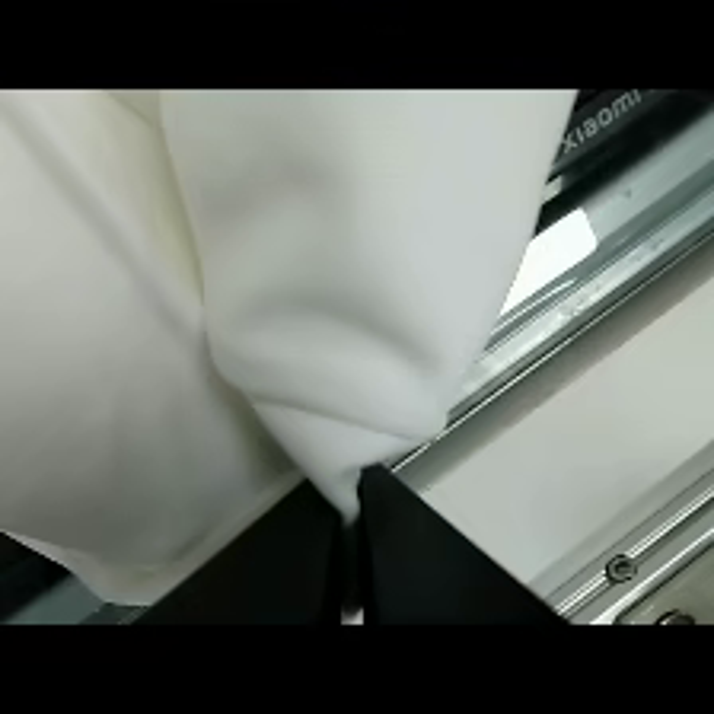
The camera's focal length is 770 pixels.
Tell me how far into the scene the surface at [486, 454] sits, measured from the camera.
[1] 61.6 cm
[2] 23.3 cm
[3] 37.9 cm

2

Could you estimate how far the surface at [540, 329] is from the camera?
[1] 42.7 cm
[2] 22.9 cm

2

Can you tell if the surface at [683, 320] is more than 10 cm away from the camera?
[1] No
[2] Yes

2

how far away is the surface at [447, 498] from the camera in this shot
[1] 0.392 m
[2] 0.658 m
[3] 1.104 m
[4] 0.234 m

4

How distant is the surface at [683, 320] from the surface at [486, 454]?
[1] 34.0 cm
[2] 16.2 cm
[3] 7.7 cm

3

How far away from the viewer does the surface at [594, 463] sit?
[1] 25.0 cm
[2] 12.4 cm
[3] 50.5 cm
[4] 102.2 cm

1

